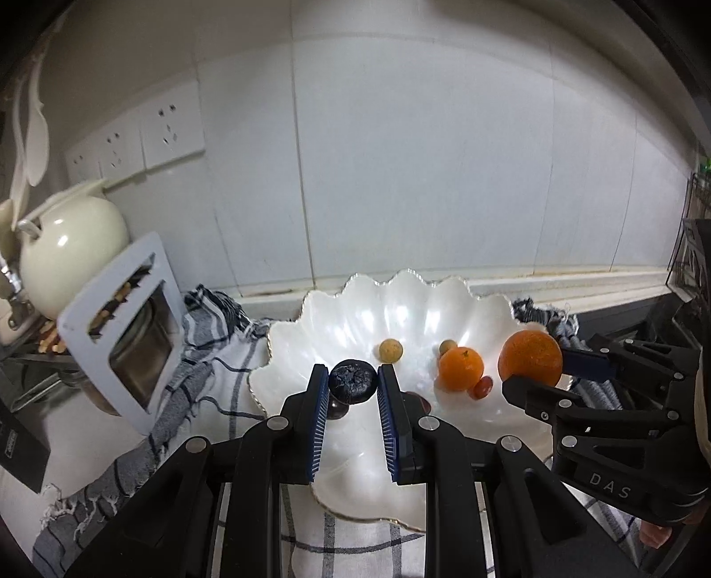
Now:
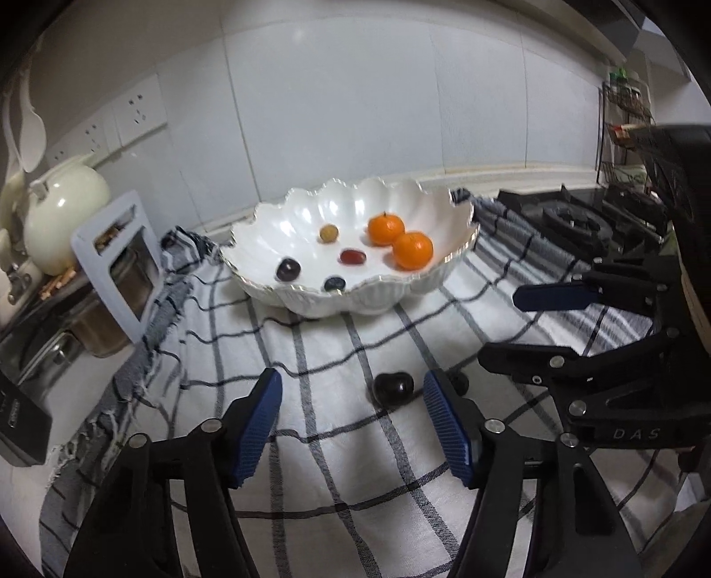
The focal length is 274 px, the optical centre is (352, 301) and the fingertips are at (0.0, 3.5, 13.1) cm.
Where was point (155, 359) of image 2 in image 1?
[163, 455]
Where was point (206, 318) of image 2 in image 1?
[226, 423]
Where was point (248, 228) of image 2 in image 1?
[292, 330]
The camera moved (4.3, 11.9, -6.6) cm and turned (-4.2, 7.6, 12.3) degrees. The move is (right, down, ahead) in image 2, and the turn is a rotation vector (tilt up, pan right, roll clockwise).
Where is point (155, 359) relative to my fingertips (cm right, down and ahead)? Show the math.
Match in image 1: (163, 455)
Lens distortion: too large to triangulate
Depth by eye ≈ 23.9 cm
Right of the camera ≈ -21.6 cm
Down from the camera ≈ 6.3 cm
From the fingertips = (right, down, depth) - fingertips = (-21.6, 6.3, 23.9) - (0.0, 3.5, 13.1) = (-21.6, 2.8, 10.8) cm
Between the fingers? no
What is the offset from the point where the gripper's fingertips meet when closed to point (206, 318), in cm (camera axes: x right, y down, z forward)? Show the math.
Match in image 1: (226, 423)
Lens distortion: too large to triangulate
Depth by eye ≈ 29.4 cm
Right of the camera ≈ -17.4 cm
Down from the camera ≈ 1.9 cm
From the fingertips = (right, down, depth) - fingertips = (-17.4, 1.9, 29.4) - (0.0, 3.5, 13.1) = (-17.4, -1.6, 16.3) cm
Between the fingers? no
